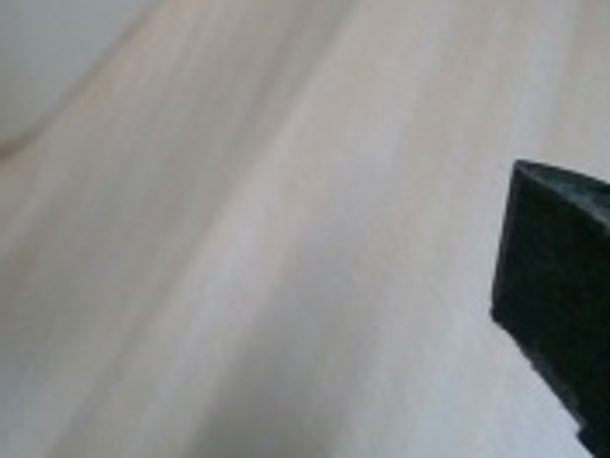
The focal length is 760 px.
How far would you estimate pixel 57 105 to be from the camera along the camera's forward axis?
15.5cm

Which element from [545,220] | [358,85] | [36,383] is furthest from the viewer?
[358,85]

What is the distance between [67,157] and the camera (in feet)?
0.50

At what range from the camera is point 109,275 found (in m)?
0.14

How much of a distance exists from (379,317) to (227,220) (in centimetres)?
3.6

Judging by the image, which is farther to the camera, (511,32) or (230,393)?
(511,32)

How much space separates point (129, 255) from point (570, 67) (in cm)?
12.1

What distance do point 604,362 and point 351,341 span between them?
0.218ft

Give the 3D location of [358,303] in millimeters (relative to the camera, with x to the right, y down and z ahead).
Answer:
(10, 14, 153)

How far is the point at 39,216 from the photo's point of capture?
0.15m

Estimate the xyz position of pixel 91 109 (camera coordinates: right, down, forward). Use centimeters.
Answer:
(-4.7, -2.6, 16.1)

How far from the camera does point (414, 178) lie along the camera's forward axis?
0.17 m

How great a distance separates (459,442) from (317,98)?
79 mm

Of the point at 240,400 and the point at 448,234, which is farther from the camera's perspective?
the point at 448,234

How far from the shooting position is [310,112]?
17.4 cm

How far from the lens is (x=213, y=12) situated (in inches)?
7.19

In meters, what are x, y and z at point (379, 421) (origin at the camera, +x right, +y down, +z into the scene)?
(0.012, 0.034, 0.143)

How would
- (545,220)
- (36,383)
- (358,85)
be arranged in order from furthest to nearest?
(358,85) → (36,383) → (545,220)

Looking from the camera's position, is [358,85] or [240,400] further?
[358,85]

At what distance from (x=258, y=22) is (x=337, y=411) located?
9.5 cm

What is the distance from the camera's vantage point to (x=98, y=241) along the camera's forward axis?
0.482 feet

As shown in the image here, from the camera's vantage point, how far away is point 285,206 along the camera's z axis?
16.1 cm

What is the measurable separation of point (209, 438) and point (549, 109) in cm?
11.4
